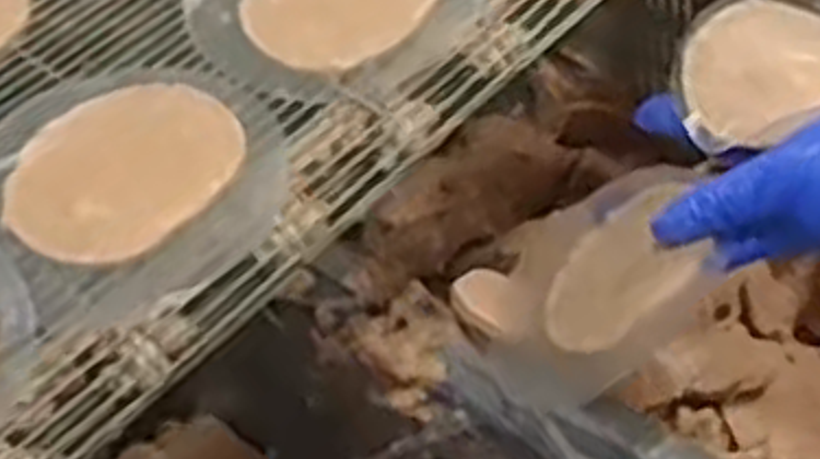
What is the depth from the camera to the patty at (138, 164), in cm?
52.1
